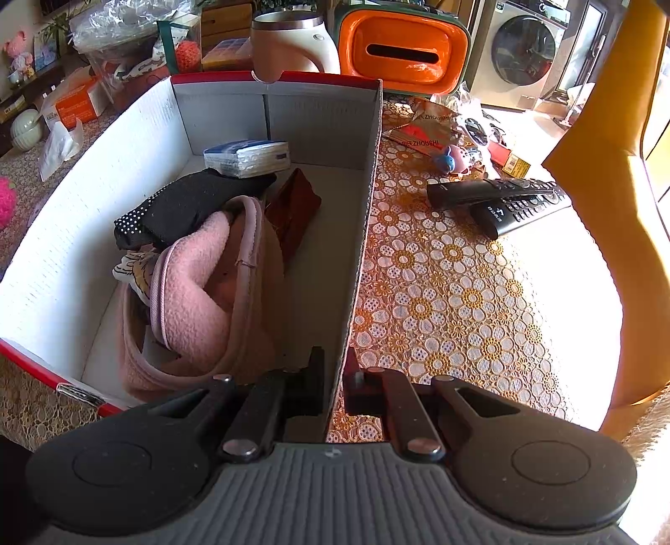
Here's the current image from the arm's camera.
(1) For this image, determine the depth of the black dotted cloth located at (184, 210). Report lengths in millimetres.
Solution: about 177 mm
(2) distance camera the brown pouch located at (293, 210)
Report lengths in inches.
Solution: about 9.8 in
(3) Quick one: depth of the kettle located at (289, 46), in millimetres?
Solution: about 279 mm
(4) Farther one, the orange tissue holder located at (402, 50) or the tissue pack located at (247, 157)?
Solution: the orange tissue holder
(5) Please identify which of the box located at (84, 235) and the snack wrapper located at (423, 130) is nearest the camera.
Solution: the box
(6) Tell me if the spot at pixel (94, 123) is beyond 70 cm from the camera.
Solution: nope
